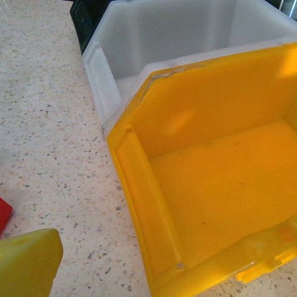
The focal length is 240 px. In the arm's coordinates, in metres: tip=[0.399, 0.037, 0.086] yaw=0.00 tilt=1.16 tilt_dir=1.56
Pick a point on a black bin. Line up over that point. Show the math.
Black bin: at (86, 15)
Spot straight below the gripper: (177, 265)
Error right in the picture ≈ -0.111 m
Error up in the picture ≈ 0.277 m
Picture right, in the arm's axes = (cos(yaw), sin(yaw)) = (cos(0.00), sin(0.00)) = (1.000, 0.000)
Picture up, in the arm's axes = (-sin(yaw), cos(yaw)) = (0.000, 1.000)
Move = error right × picture right + error up × picture up = -0.111 × (1.000, 0.000) + 0.277 × (0.000, 1.000) = (-0.111, 0.277) m
Goal = tip + move = (0.399, 0.037) + (-0.111, 0.277) = (0.288, 0.314) m
Length of the move = √((-0.111)² + 0.277²) = 0.298 m
Lined up before the move (within 0.02 m)? 0.298 ≥ 0.02, so no
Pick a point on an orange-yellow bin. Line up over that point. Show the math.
Orange-yellow bin: at (244, 179)
Spot straight below the gripper: (177, 265)
Error right in the picture ≈ 0.055 m
Error up in the picture ≈ 0.076 m
Picture right, in the arm's axes = (cos(yaw), sin(yaw)) = (cos(0.00), sin(0.00)) = (1.000, 0.000)
Picture up, in the arm's axes = (-sin(yaw), cos(yaw)) = (0.000, 1.000)
Move = error right × picture right + error up × picture up = 0.055 × (1.000, 0.000) + 0.076 × (0.000, 1.000) = (0.055, 0.076) m
Goal = tip + move = (0.399, 0.037) + (0.055, 0.076) = (0.454, 0.113) m
Length of the move = √(0.055² + 0.076²) = 0.094 m
Lined up before the move (within 0.02 m)? 0.094 ≥ 0.02, so no
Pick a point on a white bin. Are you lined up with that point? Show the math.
White bin: at (182, 37)
Spot straight below the gripper: (177, 265)
Error right in the picture ≈ 0.005 m
Error up in the picture ≈ 0.238 m
Picture right, in the arm's axes = (cos(yaw), sin(yaw)) = (cos(0.00), sin(0.00)) = (1.000, 0.000)
Picture up, in the arm's axes = (-sin(yaw), cos(yaw)) = (0.000, 1.000)
Move = error right × picture right + error up × picture up = 0.005 × (1.000, 0.000) + 0.238 × (0.000, 1.000) = (0.005, 0.238) m
Goal = tip + move = (0.399, 0.037) + (0.005, 0.238) = (0.404, 0.275) m
Length of the move = √(0.005² + 0.238²) = 0.238 m
Lined up (within 0.02 m)? 0.238 ≥ 0.02, so no
